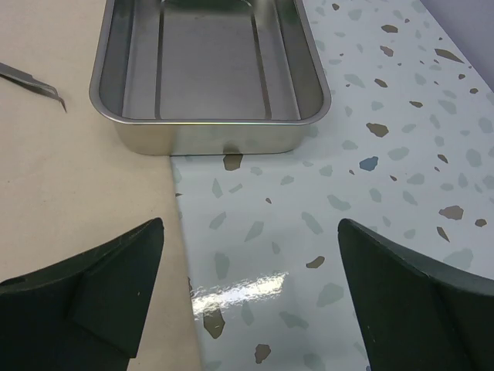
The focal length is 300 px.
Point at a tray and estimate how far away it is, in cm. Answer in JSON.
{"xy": [196, 76], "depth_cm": 26.5}
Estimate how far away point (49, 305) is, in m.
0.066
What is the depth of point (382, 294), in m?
0.100
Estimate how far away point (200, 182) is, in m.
0.219
